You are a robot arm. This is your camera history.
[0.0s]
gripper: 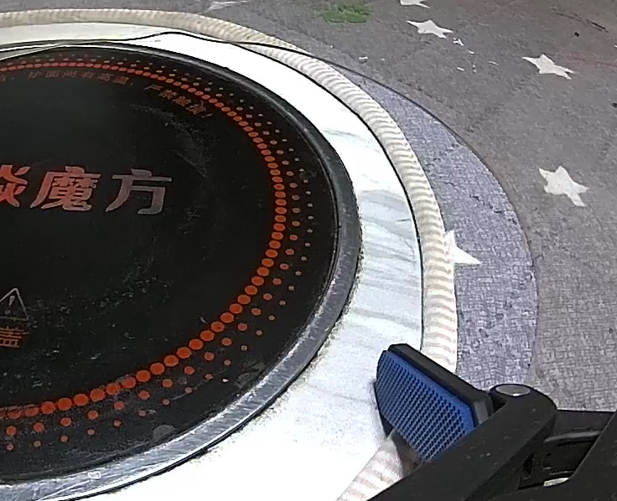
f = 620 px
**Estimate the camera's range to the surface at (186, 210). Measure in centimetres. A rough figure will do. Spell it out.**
Twenty centimetres

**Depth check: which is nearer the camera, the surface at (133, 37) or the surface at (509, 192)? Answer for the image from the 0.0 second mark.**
The surface at (509, 192)

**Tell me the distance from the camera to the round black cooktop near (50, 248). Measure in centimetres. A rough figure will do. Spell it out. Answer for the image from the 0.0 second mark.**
Eighteen centimetres

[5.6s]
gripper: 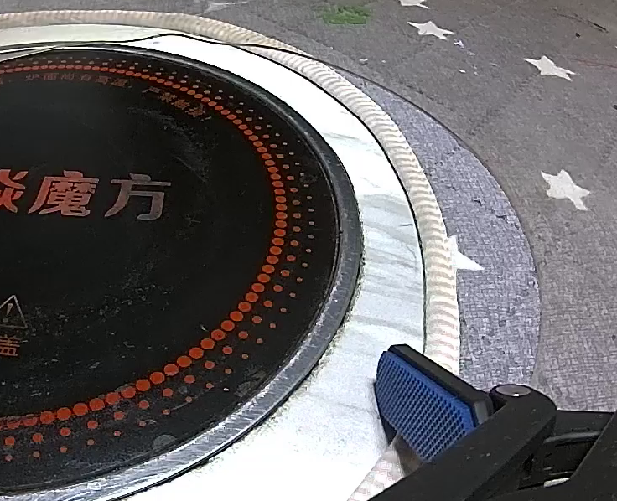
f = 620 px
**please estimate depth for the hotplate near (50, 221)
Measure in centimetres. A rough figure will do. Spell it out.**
Nineteen centimetres

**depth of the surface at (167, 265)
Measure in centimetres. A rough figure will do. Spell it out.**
Eighteen centimetres

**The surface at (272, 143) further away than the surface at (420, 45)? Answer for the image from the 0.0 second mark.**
No

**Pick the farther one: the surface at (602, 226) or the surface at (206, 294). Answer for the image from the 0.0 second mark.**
The surface at (602, 226)

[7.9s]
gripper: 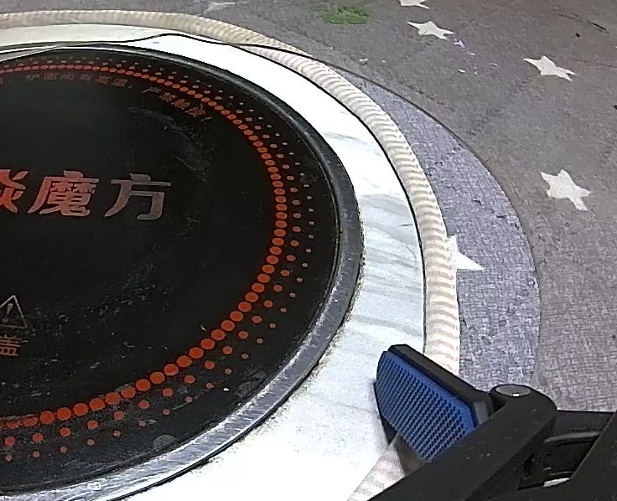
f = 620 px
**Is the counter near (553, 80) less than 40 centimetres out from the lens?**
Yes

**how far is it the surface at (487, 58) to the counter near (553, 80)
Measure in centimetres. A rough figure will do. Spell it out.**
Four centimetres

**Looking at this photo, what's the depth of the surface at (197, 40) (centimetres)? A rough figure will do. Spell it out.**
Twenty-nine centimetres

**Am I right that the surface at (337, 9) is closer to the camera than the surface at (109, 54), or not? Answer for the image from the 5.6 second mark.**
No

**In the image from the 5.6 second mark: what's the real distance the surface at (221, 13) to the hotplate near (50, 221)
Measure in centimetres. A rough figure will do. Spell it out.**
Eighteen centimetres

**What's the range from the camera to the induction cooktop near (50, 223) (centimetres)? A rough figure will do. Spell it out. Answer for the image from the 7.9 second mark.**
Nineteen centimetres

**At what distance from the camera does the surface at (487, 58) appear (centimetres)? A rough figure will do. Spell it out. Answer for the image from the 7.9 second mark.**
Thirty-two centimetres

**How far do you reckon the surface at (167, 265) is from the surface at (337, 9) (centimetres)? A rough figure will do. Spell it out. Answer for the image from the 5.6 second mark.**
Twenty-two centimetres

